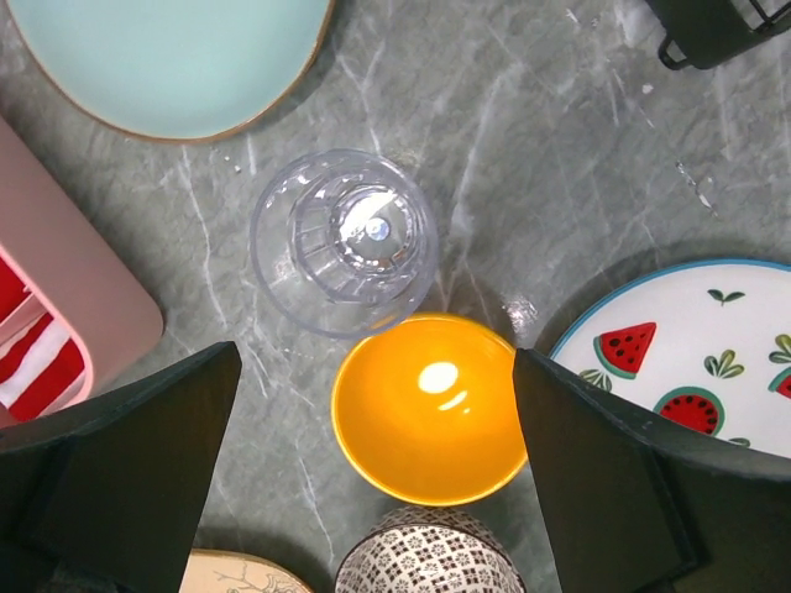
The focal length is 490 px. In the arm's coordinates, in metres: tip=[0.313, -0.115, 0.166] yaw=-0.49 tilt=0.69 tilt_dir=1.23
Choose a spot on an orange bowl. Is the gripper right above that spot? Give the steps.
Orange bowl: pixel (424, 402)
Spot straight below the gripper: (417, 280)
Gap right in the image: about 0.006 m
Gap up in the image: about -0.073 m
Image right, in the arm's axes = (cos(yaw), sin(yaw)) = (cos(-0.49), sin(-0.49)) = (0.882, -0.471)
Image up, in the arm's axes = (-sin(yaw), cos(yaw)) = (0.471, 0.882)
Move = gap right * image right + gap up * image up = 0.006 * (0.882, -0.471) + (-0.073) * (0.471, 0.882) = (-0.029, -0.067) m
New position = tip + move = (0.313, -0.115) + (-0.029, -0.067) = (0.284, -0.182) m
Distance to move = sqrt((-0.029)^2 + (-0.067)^2) = 0.073 m
Lined up (within 0.02 m)? 0.073 >= 0.02, so no
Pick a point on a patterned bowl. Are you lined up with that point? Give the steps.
Patterned bowl: pixel (422, 549)
Spot straight below the gripper: (417, 280)
Gap right in the image: about 0.010 m
Gap up in the image: about -0.143 m
Image right, in the arm's axes = (cos(yaw), sin(yaw)) = (cos(-0.49), sin(-0.49)) = (0.882, -0.471)
Image up, in the arm's axes = (-sin(yaw), cos(yaw)) = (0.471, 0.882)
Move = gap right * image right + gap up * image up = 0.010 * (0.882, -0.471) + (-0.143) * (0.471, 0.882) = (-0.059, -0.131) m
New position = tip + move = (0.313, -0.115) + (-0.059, -0.131) = (0.254, -0.246) m
Distance to move = sqrt((-0.059)^2 + (-0.131)^2) = 0.144 m
Lined up (within 0.02 m)? 0.144 >= 0.02, so no
